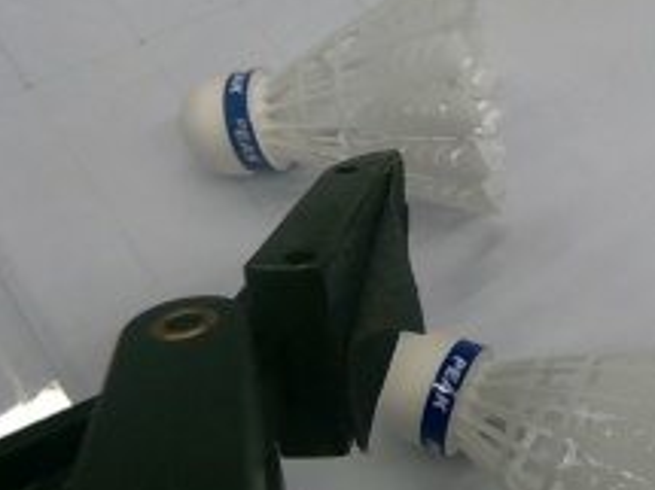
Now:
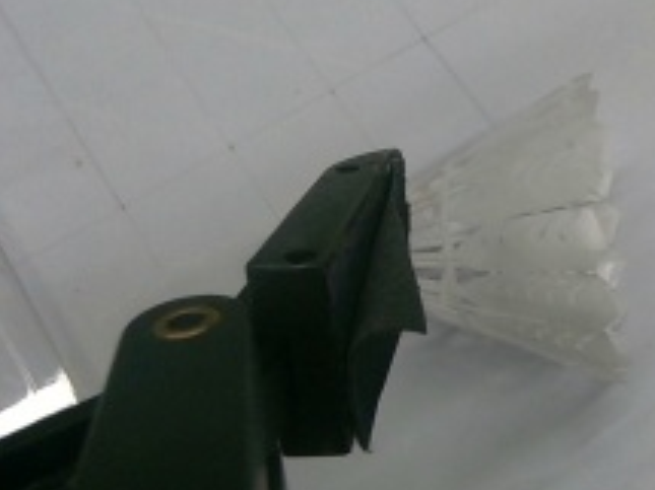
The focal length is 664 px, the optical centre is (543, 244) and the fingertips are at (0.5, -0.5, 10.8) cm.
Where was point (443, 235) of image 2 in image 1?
[329, 103]
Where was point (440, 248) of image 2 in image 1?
[327, 113]
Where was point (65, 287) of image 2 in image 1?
out of view
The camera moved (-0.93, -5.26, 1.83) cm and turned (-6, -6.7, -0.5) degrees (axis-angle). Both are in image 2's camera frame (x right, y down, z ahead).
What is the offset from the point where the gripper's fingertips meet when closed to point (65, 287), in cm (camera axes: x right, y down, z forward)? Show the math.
Same point in image 1: out of view, so can't triangulate
Depth by eye ~ 15.9 cm
Right of the camera ~ -11.6 cm
Down from the camera ~ 1.0 cm
Offset = (right, down, depth) - fingertips = (-11.6, 1.0, 15.9) - (0.5, -0.5, 10.8) = (-12.1, 1.5, 5.1) cm
If I closed now, would that point be between the fingertips? no
